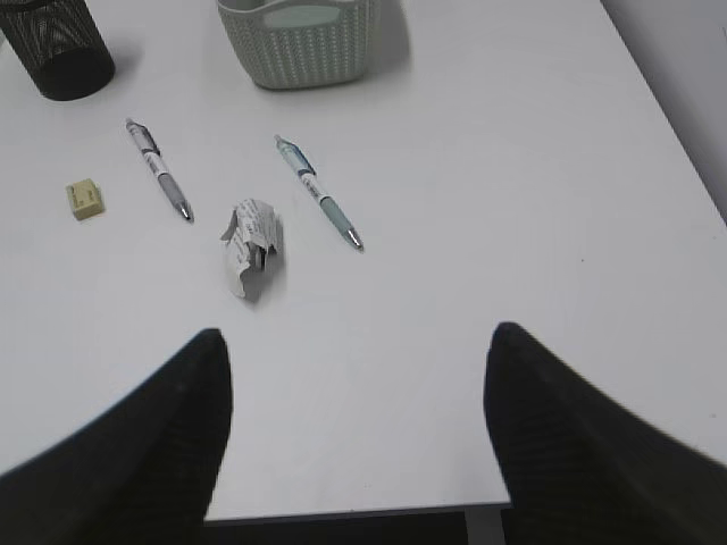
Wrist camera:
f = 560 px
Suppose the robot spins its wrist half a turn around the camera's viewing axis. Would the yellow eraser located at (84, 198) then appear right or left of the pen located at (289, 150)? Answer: Right
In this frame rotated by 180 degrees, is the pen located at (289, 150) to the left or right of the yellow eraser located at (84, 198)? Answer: Left
